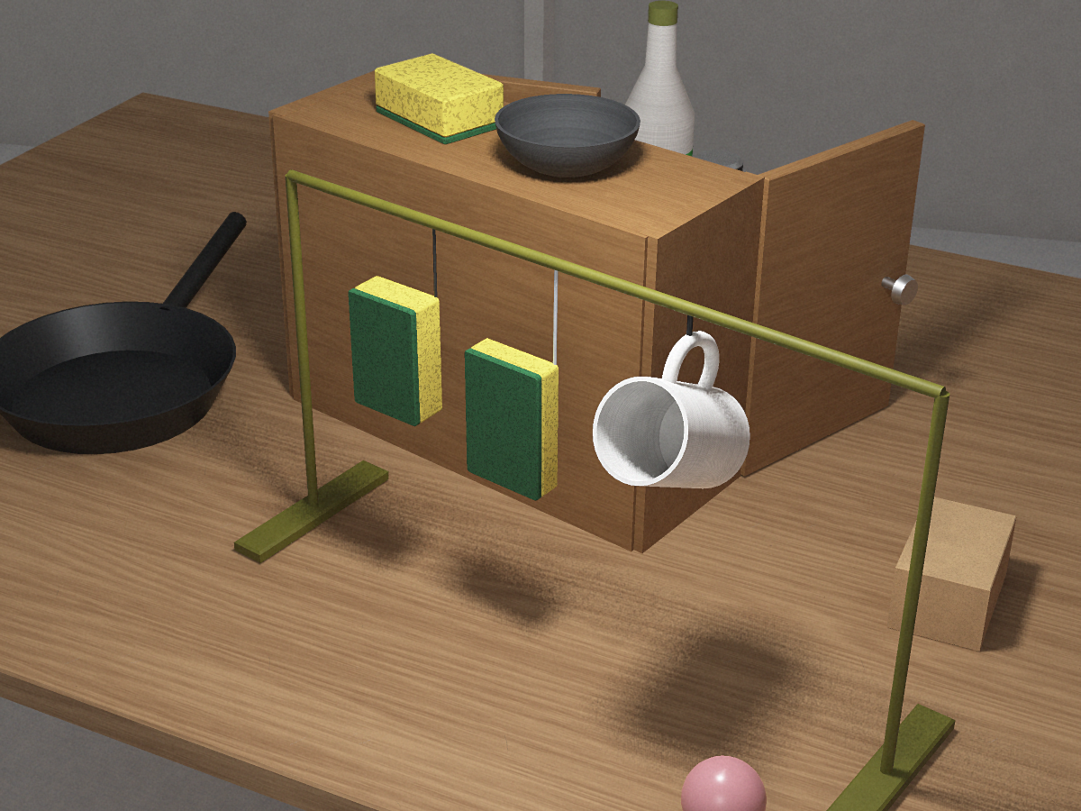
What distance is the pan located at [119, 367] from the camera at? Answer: Its depth is about 1.69 m.
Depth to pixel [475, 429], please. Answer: It's 1.27 m away.
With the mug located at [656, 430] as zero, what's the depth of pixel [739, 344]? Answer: Pixel [739, 344] sits 0.24 m further back.
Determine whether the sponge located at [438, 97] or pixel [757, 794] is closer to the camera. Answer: It looks like pixel [757, 794] is nearer.
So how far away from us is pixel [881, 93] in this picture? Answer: 3.65 m.
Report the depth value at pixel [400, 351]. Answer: It's 1.27 m away.
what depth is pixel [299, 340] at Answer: The camera is 1.38 m from pixel [299, 340].
